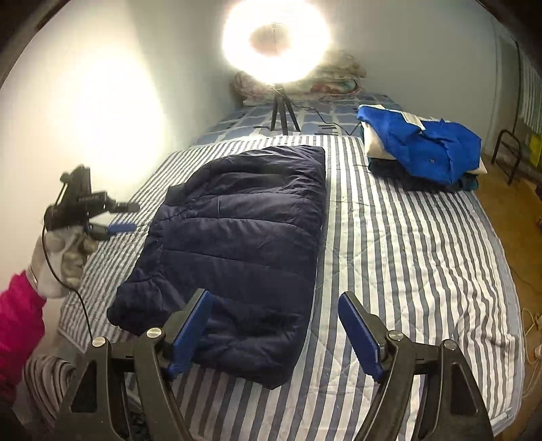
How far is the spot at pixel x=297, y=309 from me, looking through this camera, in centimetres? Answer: About 20.7 centimetres.
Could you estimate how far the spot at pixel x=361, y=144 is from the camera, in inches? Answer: That's 19.8 inches.
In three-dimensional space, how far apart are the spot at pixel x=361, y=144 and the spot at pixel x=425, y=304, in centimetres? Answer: It's about 44.6 centimetres.
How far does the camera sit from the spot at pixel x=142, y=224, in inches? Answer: Roughly 16.9 inches from the viewpoint.
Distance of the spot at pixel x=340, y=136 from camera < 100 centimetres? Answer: yes
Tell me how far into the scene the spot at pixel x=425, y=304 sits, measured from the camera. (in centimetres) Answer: It's roughly 20.3 centimetres from the lens.
